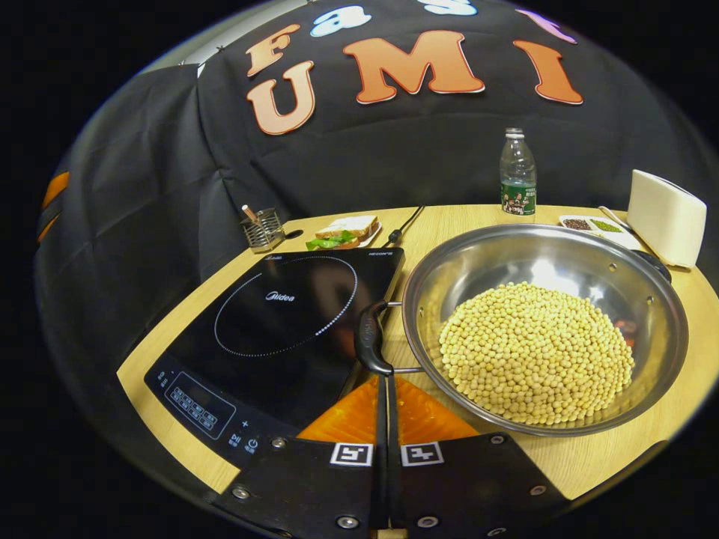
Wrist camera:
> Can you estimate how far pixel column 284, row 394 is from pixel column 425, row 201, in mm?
651 millimeters
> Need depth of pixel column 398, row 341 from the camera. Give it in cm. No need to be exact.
25 centimeters
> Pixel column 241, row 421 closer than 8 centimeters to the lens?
no
